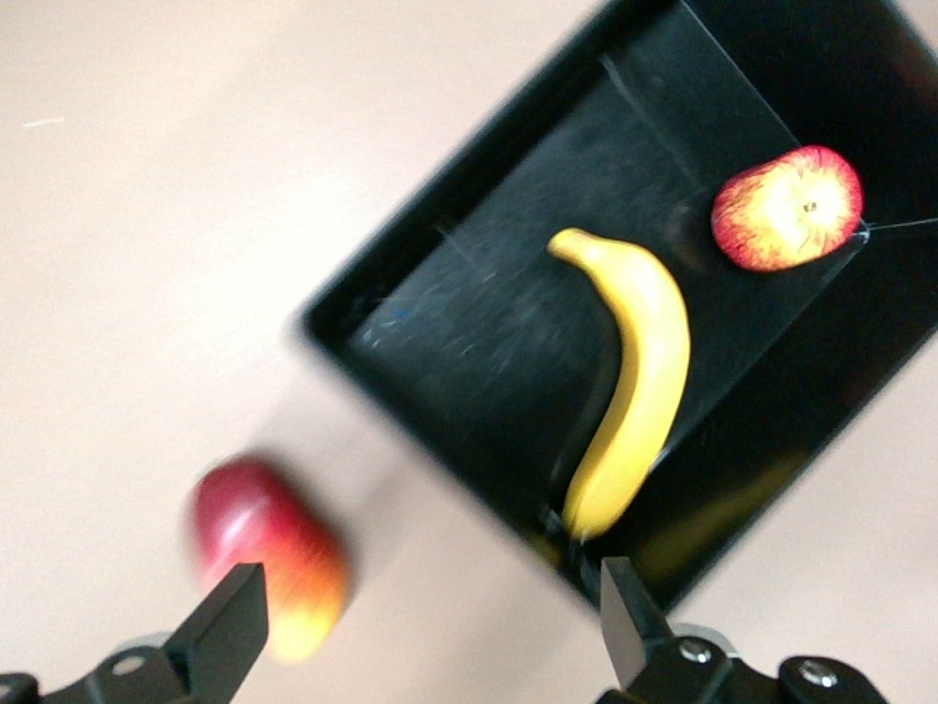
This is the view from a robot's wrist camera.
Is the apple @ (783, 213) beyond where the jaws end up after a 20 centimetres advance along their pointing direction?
nope

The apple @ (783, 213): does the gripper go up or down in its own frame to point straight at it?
up

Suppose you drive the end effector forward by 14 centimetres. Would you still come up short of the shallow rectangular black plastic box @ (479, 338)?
yep

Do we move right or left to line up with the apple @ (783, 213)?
right

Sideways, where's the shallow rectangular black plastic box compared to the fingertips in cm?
right: 1.4 centimetres

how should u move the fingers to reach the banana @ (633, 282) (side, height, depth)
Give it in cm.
right: 10.7 centimetres, up: 9.2 centimetres, forward: 18.7 centimetres

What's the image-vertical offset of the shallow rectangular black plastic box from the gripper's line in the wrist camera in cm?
up: 5.7 centimetres

